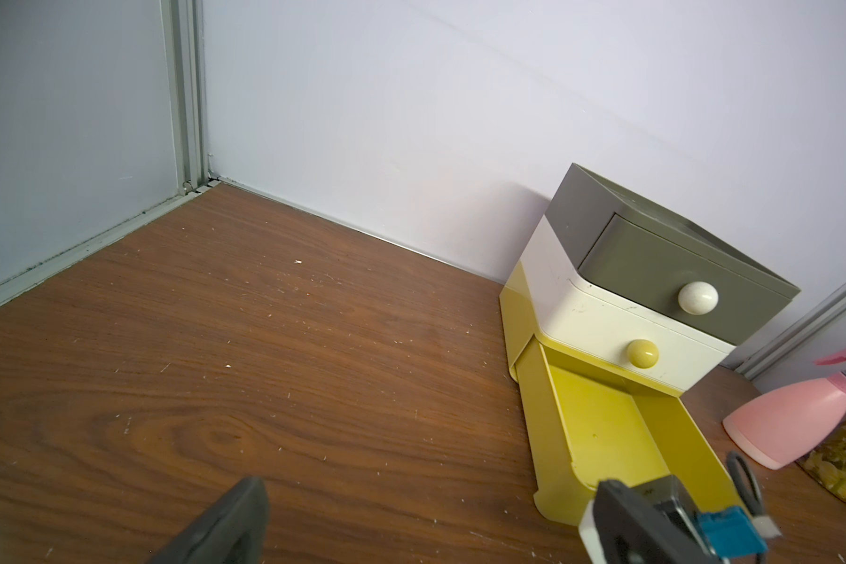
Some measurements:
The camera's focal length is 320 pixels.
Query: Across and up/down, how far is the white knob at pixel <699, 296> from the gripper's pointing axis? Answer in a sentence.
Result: The in-plane displacement from the gripper axis to the white knob at pixel <699, 296> amounts to 23.7 centimetres to the right and 3.4 centimetres down.
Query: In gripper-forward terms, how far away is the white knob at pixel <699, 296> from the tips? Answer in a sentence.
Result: Counting only the direction the gripper points, the white knob at pixel <699, 296> is ahead of the jaw tips by 19.8 centimetres.
